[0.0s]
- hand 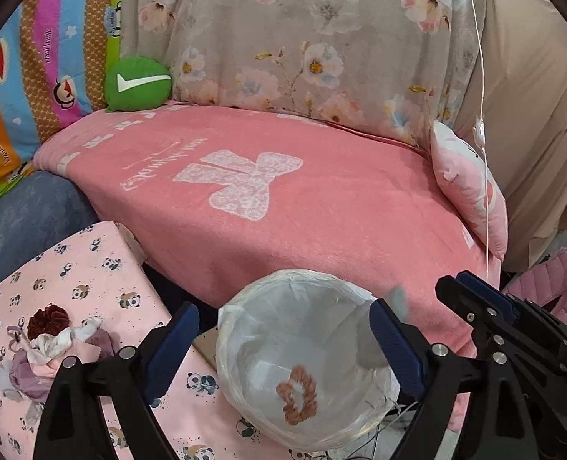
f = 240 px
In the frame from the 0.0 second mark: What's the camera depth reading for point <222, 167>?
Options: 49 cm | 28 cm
49 cm

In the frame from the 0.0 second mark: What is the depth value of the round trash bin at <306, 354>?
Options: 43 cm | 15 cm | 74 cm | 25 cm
43 cm

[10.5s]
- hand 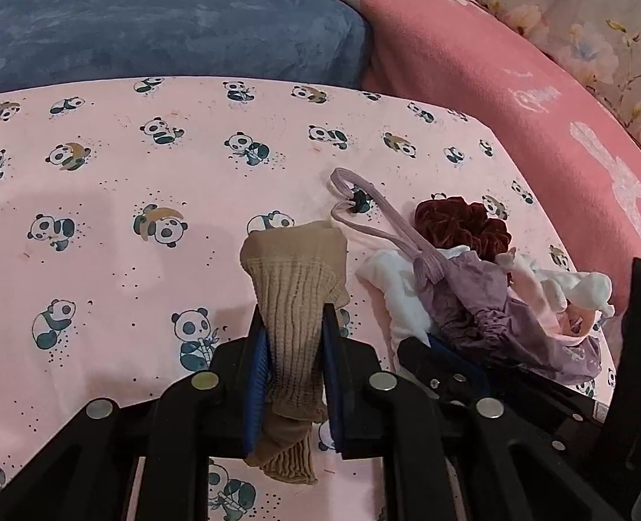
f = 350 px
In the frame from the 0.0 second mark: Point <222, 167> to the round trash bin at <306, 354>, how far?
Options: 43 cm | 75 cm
43 cm

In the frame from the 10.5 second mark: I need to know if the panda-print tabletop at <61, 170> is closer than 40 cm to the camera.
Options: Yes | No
Yes

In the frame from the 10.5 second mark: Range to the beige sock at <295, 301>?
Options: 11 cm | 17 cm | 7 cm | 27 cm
11 cm

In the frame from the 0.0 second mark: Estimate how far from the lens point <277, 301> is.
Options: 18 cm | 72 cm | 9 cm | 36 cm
36 cm

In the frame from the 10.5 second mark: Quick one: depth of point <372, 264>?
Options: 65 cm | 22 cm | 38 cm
22 cm

